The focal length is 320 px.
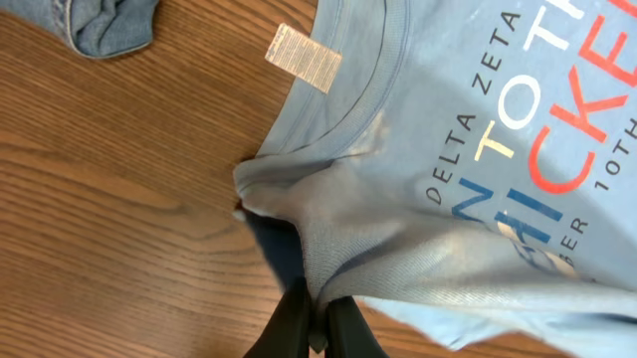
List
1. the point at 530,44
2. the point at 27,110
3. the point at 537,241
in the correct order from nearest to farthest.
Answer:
the point at 27,110 → the point at 530,44 → the point at 537,241

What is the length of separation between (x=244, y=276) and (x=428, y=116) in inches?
7.26

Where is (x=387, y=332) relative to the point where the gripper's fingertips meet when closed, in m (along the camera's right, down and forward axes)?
(0.059, 0.096, 0.178)

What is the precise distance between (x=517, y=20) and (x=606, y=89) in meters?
0.09

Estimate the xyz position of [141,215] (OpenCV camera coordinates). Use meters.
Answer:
(-0.128, 0.025, 0.232)

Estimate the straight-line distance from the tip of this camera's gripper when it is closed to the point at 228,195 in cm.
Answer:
15.7

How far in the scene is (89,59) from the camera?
0.21 meters

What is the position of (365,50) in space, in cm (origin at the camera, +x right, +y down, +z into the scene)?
(3.2, -9.0, 22.4)

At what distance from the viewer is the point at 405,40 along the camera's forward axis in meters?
0.23

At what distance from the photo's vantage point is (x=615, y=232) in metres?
0.28

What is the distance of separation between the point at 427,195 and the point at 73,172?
0.26 meters

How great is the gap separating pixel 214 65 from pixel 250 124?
0.05 metres

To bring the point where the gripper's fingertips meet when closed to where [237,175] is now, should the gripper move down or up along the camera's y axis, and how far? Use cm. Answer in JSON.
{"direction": "up", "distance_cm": 3.7}

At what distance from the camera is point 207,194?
0.767 ft

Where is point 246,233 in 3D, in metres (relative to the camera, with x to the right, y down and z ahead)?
(-0.055, 0.040, 0.243)

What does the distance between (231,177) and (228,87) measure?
63 millimetres

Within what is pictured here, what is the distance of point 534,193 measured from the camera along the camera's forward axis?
0.851 ft

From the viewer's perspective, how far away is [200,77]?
218 millimetres

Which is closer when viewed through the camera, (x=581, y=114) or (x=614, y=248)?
(x=581, y=114)

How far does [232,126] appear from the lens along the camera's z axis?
8.92 inches

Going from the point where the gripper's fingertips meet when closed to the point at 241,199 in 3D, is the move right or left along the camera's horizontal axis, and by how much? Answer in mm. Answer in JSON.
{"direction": "left", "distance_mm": 55}

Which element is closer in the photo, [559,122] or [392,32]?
[392,32]

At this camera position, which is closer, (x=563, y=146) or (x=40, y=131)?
(x=40, y=131)

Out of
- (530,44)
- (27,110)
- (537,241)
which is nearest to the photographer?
(27,110)

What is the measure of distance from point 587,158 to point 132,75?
1.139 feet

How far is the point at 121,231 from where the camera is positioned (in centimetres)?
23.3

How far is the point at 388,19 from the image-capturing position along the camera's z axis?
22.1 centimetres
